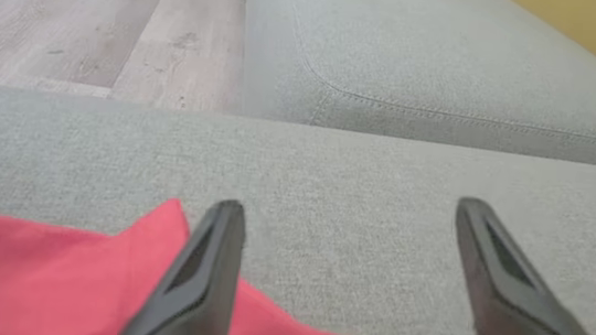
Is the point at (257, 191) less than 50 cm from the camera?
Yes
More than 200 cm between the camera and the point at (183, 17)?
No
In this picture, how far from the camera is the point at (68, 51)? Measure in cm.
The point at (68, 51) has a depth from the camera of 124.6 cm.
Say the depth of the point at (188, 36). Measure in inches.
From where the picture was taken, the point at (188, 36) is about 58.0 in away.
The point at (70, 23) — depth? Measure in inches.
Looking through the camera, the point at (70, 23) is about 54.4 in away.
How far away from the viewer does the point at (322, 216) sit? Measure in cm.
The camera is separated from the point at (322, 216) by 25.7 cm.
